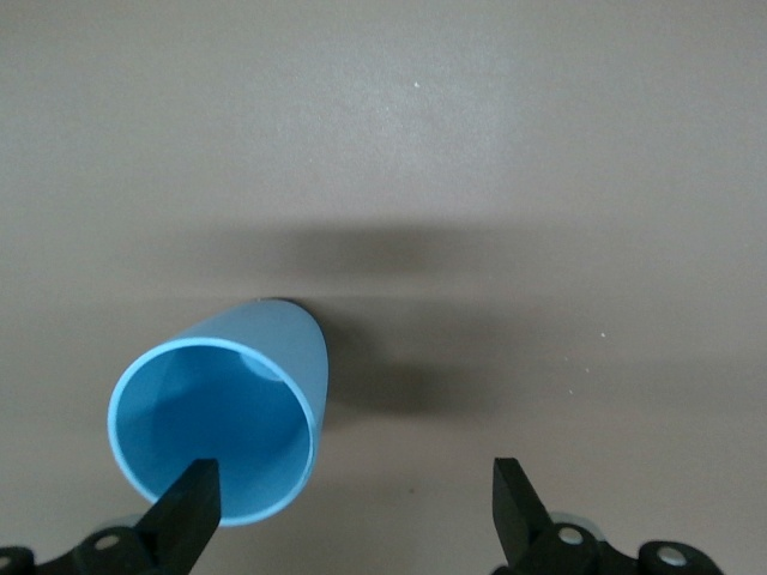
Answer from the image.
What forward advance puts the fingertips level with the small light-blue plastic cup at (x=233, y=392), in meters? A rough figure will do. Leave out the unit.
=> 0.09
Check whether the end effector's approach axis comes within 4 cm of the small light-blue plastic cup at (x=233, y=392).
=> no
